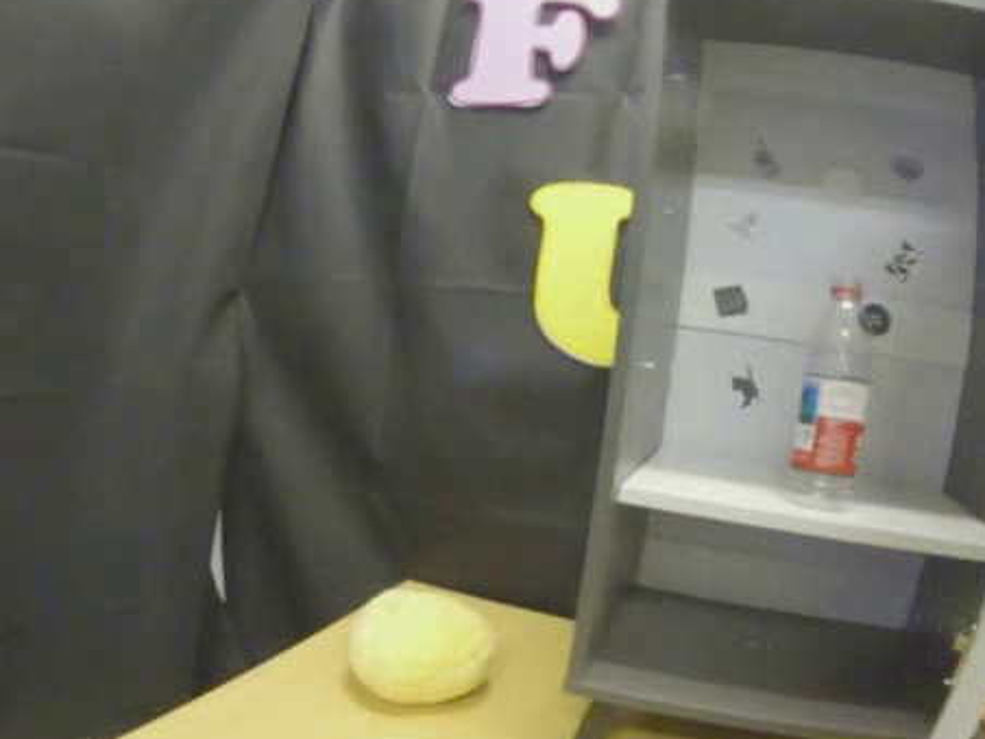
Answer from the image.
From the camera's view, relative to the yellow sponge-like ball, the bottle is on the right.
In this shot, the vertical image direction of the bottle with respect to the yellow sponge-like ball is up.
